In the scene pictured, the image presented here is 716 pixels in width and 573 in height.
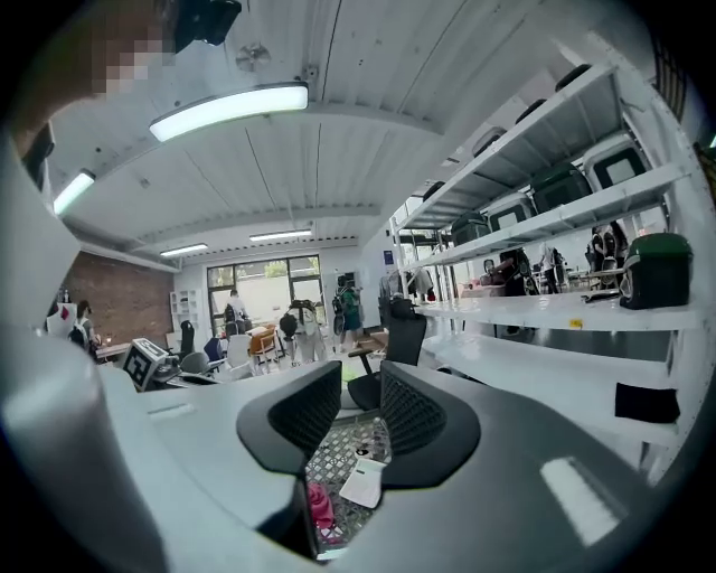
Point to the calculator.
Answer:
[364, 484]

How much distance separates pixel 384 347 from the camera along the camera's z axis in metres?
3.05

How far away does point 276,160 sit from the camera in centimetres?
162.5

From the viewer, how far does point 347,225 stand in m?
4.01

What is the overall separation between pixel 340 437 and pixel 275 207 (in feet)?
10.19

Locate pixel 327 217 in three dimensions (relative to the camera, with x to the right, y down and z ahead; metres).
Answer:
(-0.572, -1.132, 2.914)

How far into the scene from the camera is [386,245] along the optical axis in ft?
17.07

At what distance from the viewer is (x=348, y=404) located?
4.948 ft

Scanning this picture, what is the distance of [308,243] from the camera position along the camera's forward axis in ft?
15.22

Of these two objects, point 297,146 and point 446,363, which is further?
point 297,146

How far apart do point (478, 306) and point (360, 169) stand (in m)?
2.15

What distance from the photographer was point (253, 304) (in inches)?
170.91

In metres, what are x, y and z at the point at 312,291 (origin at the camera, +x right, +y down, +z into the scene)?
(-1.352, 0.329, 4.823)

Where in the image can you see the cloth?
[319,504]

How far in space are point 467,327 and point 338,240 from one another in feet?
12.79

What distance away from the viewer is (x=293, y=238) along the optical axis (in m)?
4.30

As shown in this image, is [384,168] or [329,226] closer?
[384,168]

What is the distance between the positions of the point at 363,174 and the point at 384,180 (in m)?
0.39

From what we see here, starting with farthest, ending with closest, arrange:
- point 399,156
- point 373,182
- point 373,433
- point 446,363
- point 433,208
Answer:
point 373,182, point 399,156, point 433,208, point 446,363, point 373,433
